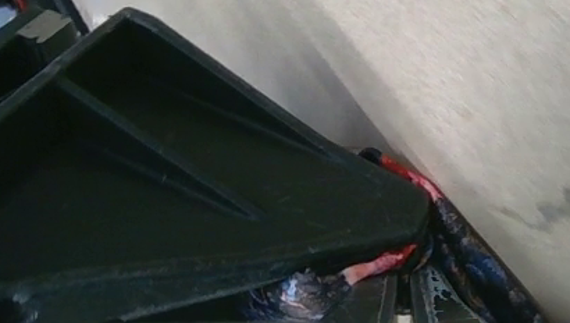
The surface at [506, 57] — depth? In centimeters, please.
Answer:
Roughly 10 cm from the viewpoint.
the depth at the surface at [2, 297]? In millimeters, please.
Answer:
110 mm.
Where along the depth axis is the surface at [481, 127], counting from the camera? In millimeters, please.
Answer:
About 114 mm.
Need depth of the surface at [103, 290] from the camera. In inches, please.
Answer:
The depth is 4 in.
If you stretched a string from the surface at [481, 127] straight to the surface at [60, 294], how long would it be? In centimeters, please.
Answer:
It's about 8 cm.
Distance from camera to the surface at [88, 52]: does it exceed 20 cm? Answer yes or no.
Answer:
No.
